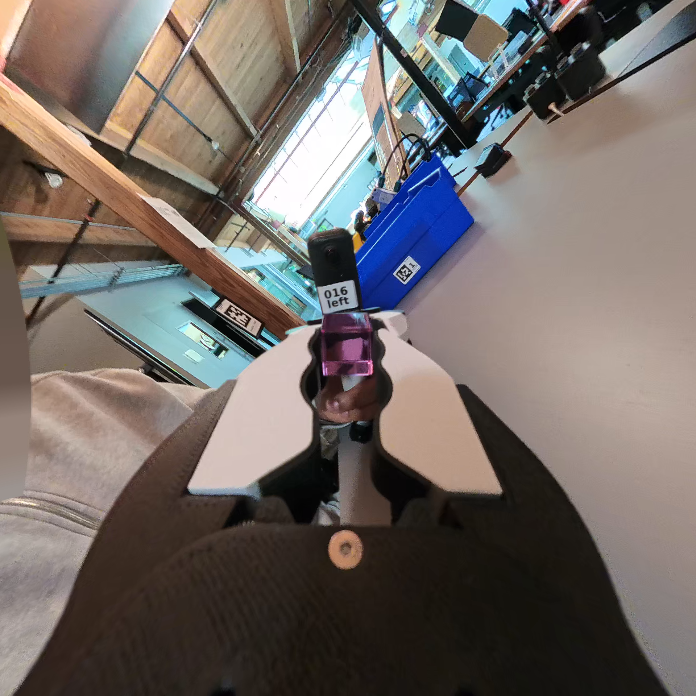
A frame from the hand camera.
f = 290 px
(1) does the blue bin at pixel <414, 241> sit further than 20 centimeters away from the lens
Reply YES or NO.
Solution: YES
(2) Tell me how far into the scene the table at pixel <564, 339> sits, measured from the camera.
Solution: around 19.1 centimeters
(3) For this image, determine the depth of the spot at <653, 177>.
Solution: around 22.2 centimeters
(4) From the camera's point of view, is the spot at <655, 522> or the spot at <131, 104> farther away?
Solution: the spot at <131, 104>
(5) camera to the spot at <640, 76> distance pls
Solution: around 34.8 centimeters
